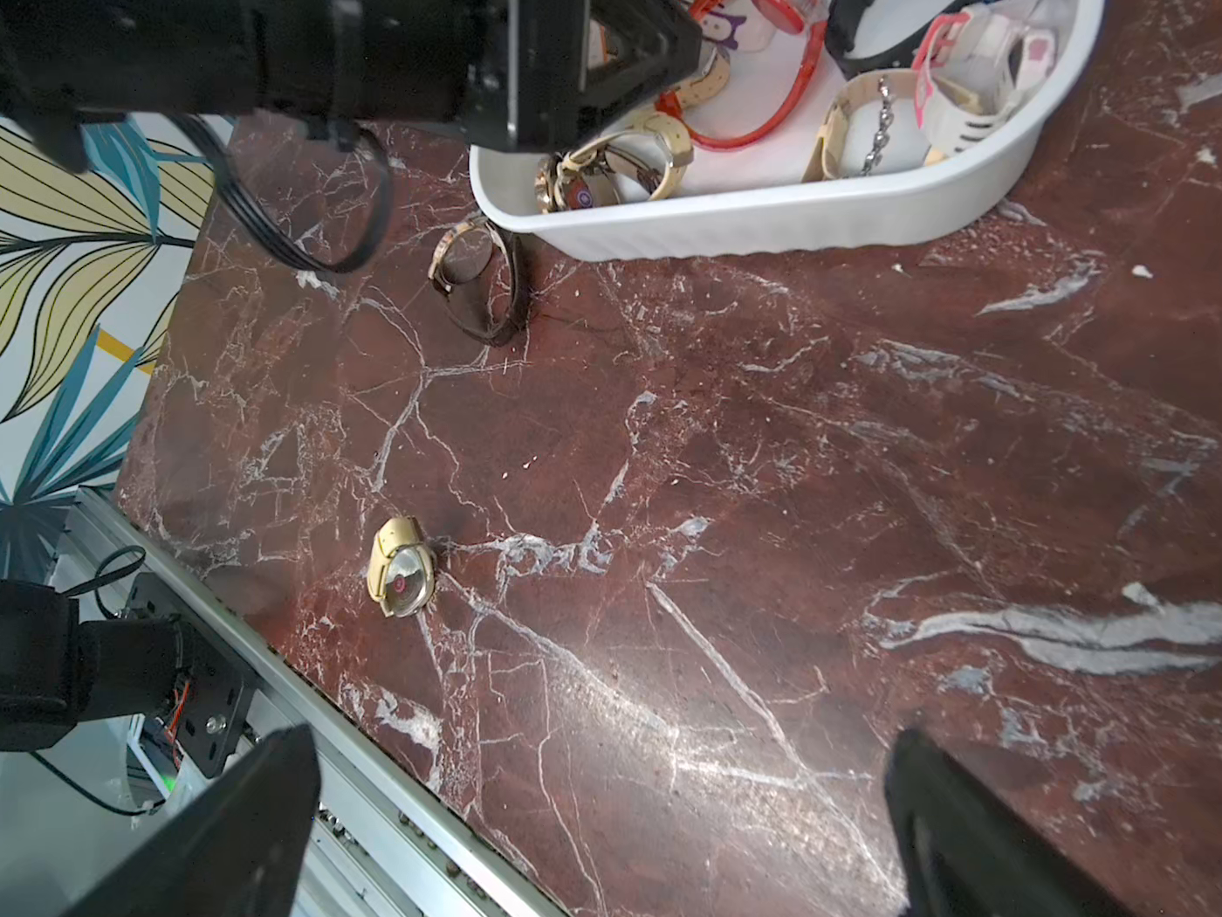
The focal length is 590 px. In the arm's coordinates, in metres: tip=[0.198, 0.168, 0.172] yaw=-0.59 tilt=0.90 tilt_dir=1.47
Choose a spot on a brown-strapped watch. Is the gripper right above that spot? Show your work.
Brown-strapped watch: pixel (483, 272)
Going straight down, the gripper lands at: (805, 677)
Error right in the picture ≈ -0.172 m
Error up in the picture ≈ 0.213 m
Picture right, in the arm's axes = (cos(yaw), sin(yaw)) = (cos(-0.59), sin(-0.59)) = (0.831, -0.556)
Picture up, in the arm's axes = (-sin(yaw), cos(yaw)) = (0.556, 0.831)
Move = error right × picture right + error up × picture up = -0.172 × (0.831, -0.556) + 0.213 × (0.556, 0.831) = (-0.025, 0.273) m
Goal = tip + move = (0.198, 0.168) + (-0.025, 0.273) = (0.173, 0.441) m
Length of the move = √((-0.025)² + 0.273²) = 0.274 m
Lined up (within 0.02 m)? 0.274 ≥ 0.02, so no
